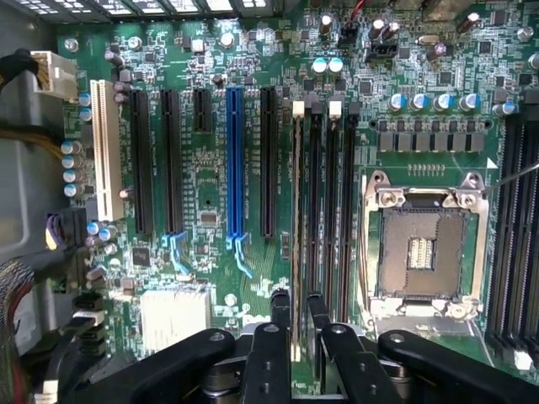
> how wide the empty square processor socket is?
Approximately 2 inches
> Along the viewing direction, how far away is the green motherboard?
Approximately 8 inches
